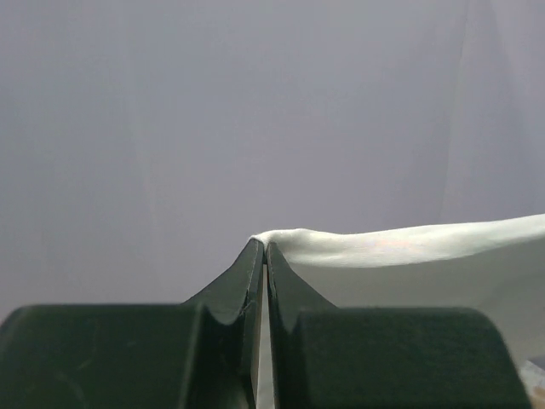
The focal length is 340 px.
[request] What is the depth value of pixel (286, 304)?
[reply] 7.8 centimetres.
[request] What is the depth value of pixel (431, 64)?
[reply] 83.8 centimetres.
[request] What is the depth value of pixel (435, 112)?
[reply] 89.0 centimetres.
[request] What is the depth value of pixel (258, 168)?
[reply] 71.4 centimetres.
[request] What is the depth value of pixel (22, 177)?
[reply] 54.1 centimetres.
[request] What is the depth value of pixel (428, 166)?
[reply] 93.7 centimetres.
